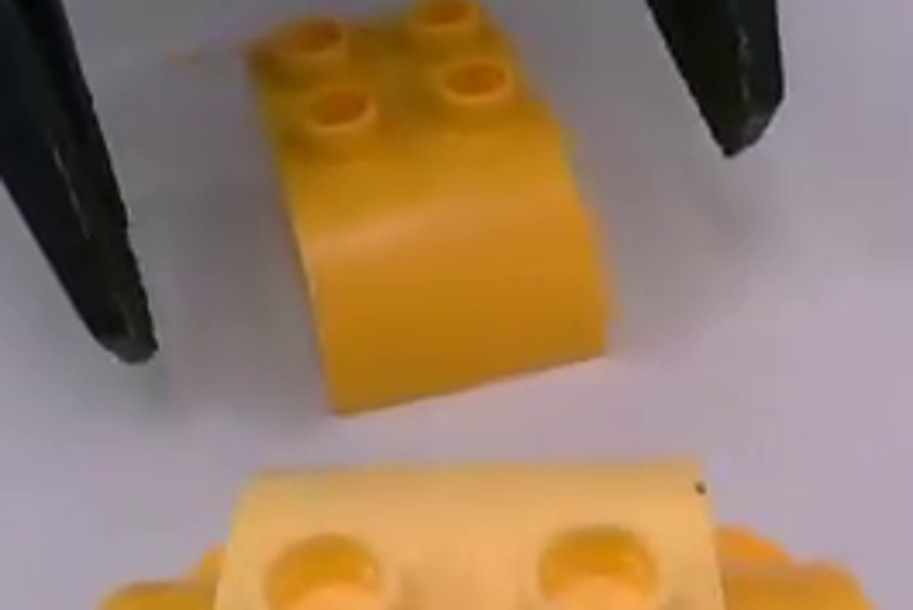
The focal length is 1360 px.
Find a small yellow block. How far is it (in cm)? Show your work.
Pixel: (449, 280)
Opposite edges: (291, 227), (569, 161)
Size in the image = √((569 - 291)² + (227 - 161)²) = 286 px
Actual size ≈ 3.2 cm
Depth = focal length · actual size / size in the image = 1360 · 3.2 / 286 = 15.2 cm
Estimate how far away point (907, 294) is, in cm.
16.1
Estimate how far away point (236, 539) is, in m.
0.09
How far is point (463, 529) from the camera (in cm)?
9.0
